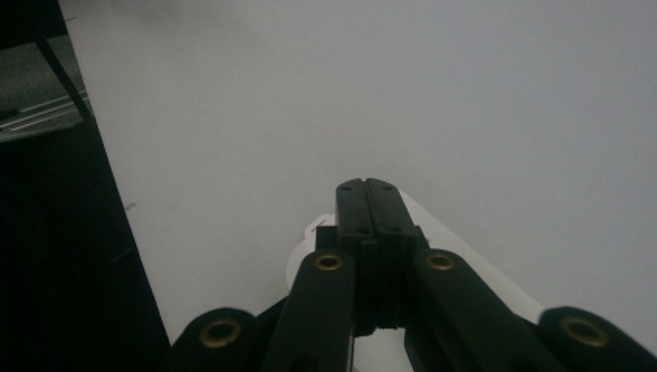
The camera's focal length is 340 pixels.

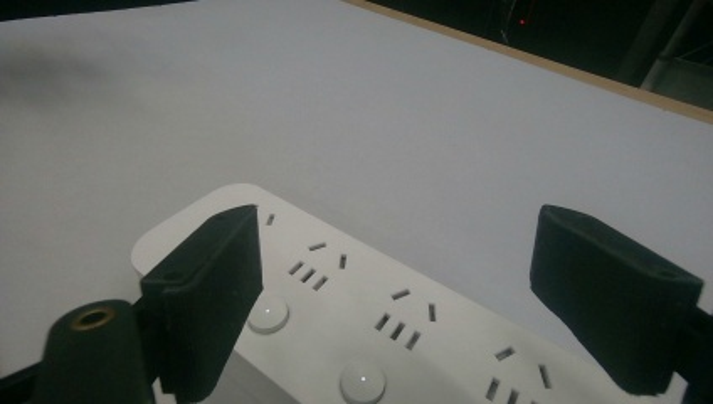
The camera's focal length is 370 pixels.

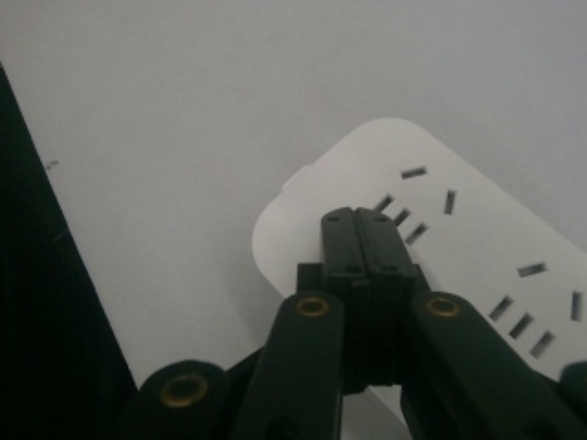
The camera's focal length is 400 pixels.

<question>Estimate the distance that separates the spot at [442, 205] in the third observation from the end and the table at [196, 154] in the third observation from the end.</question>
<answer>About 14.7 centimetres, straight-line.</answer>
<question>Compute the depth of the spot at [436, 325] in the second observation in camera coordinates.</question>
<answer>Depth: 13.5 centimetres.</answer>
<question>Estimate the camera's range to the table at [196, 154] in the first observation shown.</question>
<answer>Depth: 20.3 centimetres.</answer>
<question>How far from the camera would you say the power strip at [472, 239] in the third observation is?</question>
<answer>Close to 11.0 centimetres.</answer>
